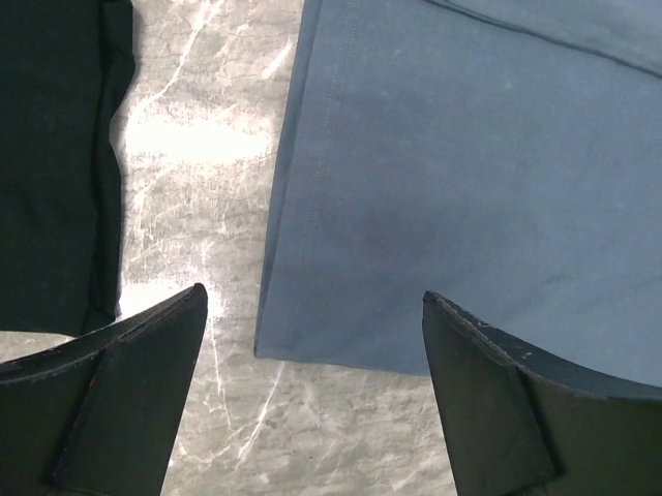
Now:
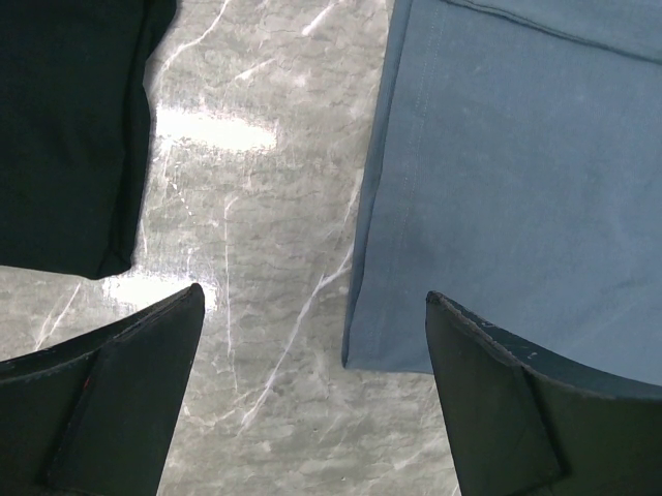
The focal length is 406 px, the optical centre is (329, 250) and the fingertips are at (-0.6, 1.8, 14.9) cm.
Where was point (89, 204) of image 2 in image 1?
[65, 267]
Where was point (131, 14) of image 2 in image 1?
[91, 78]
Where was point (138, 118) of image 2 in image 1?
[107, 176]
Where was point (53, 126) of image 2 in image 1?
[23, 196]
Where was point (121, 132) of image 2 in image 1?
[91, 194]
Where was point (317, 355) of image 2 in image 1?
[306, 387]
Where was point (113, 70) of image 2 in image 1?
[77, 135]
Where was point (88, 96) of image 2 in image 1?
[55, 163]
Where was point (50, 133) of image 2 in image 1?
[21, 203]
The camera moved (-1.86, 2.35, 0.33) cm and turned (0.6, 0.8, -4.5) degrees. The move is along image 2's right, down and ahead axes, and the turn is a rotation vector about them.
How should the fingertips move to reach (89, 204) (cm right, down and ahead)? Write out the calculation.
Match in image 1: (65, 267)
Lens distortion: small
With the camera's turn undone = (65, 267) rotated by (-0.6, -0.8, 4.5) degrees = (56, 250)
Shift in y = 250 - 204 = 46 px
Pixels from centre = 250 - 250 = 0 px
Depth = (focal length × move down - pixels from centre × move ahead) / shift = (406 × 2.35 - 0 × 0.33) / 46 = (954.1 - 0) / 46 = 954.1 / 46 = 20.7 cm
Right of the camera ≈ -12.4 cm
Down from the camera ≈ -2.4 cm
From the fingertips = (right, down, depth) - fingertips = (-12.4, -2.4, 20.7) - (-0.6, 1.8, 14.9) = (-11.8, -4.2, 5.8) cm
Between the fingers? no
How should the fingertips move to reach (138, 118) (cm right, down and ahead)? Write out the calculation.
Match in image 1: (107, 176)
Lens distortion: small
With the camera's turn undone = (107, 176) rotated by (-0.6, -0.8, 4.5) degrees = (106, 162)
Shift in y = 162 - 118 = 44 px
Pixels from centre = 162 - 250 = -88 px
Depth = (focal length × move down - pixels from centre × move ahead) / shift = (406 × 2.35 - (-88) × 0.33) / 44 = (954.1 - (-29.04)) / 44 = 983.14 / 44 = 22.3 cm
Right of the camera ≈ -10.6 cm
Down from the camera ≈ -7.4 cm
From the fingertips = (right, down, depth) - fingertips = (-10.6, -7.4, 22.3) - (-0.6, 1.8, 14.9) = (-10.0, -9.2, 7.4) cm
Between the fingers? no
